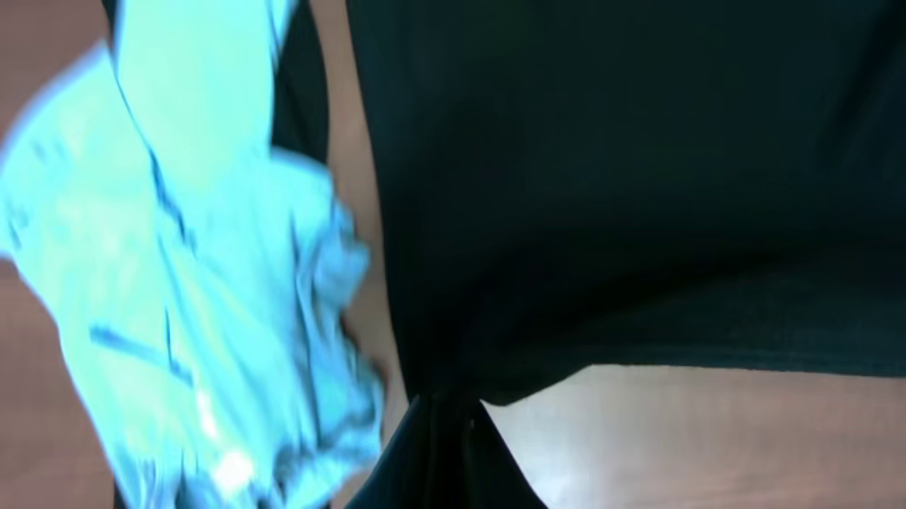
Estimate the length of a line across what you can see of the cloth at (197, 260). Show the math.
Real size ≈ 26.0 cm
Edges: (46, 306), (348, 215)
Size in the image = √((348 - 46)² + (306 - 215)²) = 315 px
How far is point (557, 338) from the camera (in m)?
0.36
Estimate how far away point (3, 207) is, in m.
0.37
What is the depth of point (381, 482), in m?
0.06
